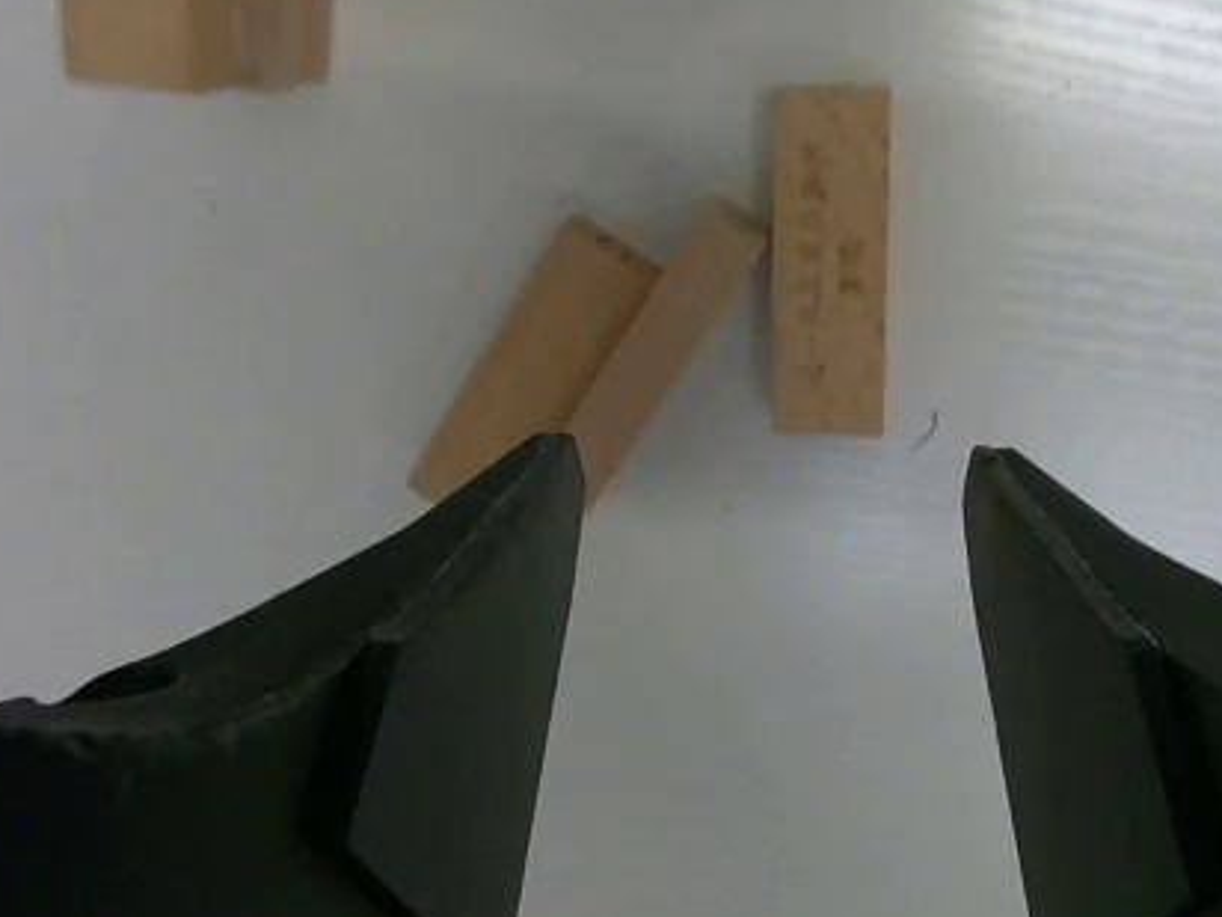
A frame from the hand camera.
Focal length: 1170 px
To grasp the wooden block near <831, 129>, the gripper must open about 0.023 meters.
The depth of the wooden block near <831, 129> is 0.239 meters.
In the real world, the longest dimension of the wooden block near <831, 129> is about 0.073 meters.
